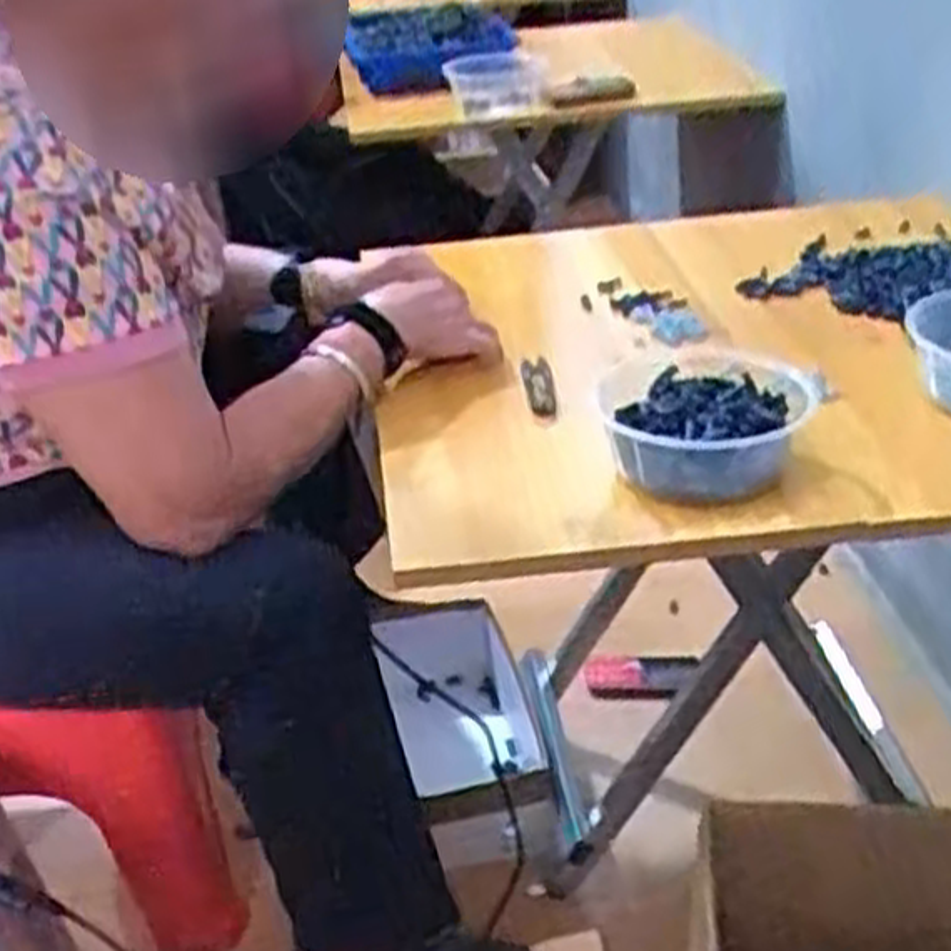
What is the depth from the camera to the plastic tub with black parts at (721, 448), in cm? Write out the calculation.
Edges: (597, 400), (821, 400)
True size parallel to the image plane ~ 15.7 cm
Size in the image = 821 - 597 = 224 px
Focal length ~ 1280 px
Distance = focal length * true size / size in the image = 1280 * 15.7 / 224 = 89.7 cm
